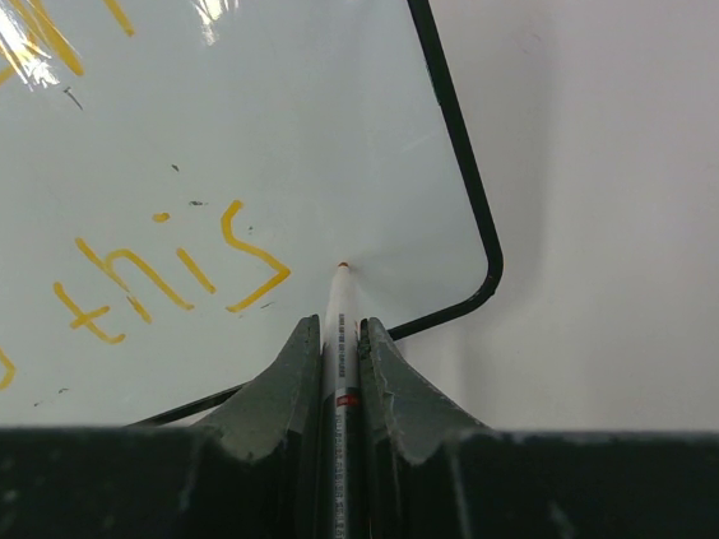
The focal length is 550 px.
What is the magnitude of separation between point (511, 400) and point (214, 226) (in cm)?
13.9

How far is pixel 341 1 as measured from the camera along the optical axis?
15.7 centimetres

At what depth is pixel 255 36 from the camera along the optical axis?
0.160 metres

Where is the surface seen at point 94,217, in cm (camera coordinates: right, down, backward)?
(-8.9, -1.8, -18.3)

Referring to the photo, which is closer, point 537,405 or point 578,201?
point 537,405

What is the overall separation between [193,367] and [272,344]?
3.3 cm

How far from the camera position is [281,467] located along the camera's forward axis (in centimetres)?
6.4

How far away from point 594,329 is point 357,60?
151 millimetres

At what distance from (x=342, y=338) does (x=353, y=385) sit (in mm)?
19

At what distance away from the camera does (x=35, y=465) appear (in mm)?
33

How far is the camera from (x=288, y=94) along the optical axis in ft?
0.554

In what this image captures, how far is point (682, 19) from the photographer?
0.285 metres

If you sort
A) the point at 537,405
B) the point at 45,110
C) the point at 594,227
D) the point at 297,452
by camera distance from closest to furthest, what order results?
the point at 297,452
the point at 45,110
the point at 537,405
the point at 594,227

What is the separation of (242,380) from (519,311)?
123 mm

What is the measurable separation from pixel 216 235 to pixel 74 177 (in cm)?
4.8

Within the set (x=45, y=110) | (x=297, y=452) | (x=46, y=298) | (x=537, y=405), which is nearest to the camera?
(x=297, y=452)

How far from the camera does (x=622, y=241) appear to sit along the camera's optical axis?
24.7 cm

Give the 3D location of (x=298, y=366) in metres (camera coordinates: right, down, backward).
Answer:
(-0.012, 0.019, -0.106)

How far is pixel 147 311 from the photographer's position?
20.3cm

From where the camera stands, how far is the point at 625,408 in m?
0.221

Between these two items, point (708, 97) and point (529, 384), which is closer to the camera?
point (529, 384)

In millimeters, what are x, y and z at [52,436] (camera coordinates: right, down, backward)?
(-20, 11, -34)
